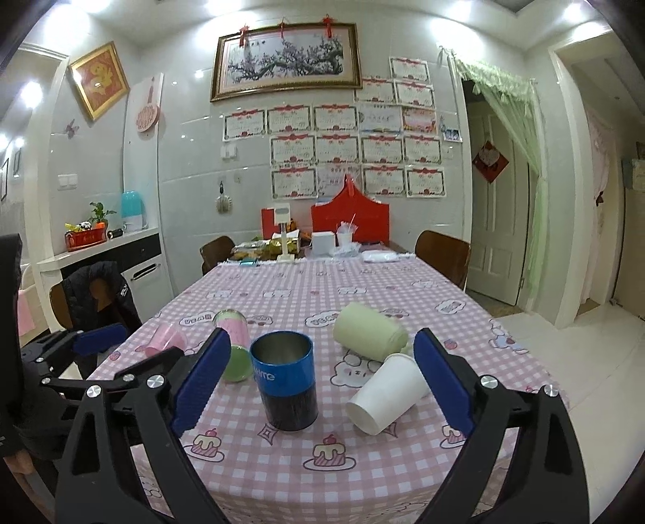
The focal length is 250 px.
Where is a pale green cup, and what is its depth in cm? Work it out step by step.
Location: (369, 337)
Endpoints: (360, 356), (381, 313)
Span in pixels = sqrt((381 - 360)**2 + (356 - 313)**2) = 48 px
Physical span ~ 7.5 cm
Distance from the camera = focal length * physical span / span in pixels = 250 * 7.5 / 48 = 39.1 cm
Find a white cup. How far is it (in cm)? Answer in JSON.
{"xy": [387, 397], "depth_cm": 23.1}
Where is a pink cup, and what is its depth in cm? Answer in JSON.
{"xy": [165, 339], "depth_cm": 34.8}
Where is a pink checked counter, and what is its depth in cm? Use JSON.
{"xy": [363, 464], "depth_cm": 19.6}
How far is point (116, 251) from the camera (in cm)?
104.2
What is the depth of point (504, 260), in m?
1.907
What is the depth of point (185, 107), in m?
1.251
